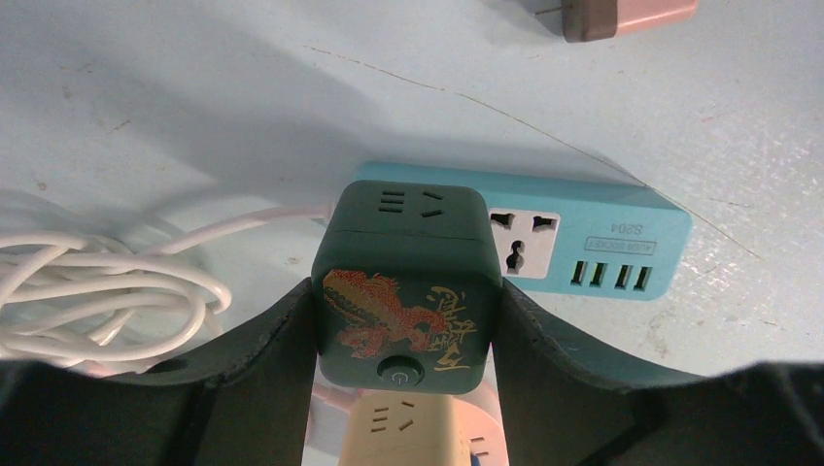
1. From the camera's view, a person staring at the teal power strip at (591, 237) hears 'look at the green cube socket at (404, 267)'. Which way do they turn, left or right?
left
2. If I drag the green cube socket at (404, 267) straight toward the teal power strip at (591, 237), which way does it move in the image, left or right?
right
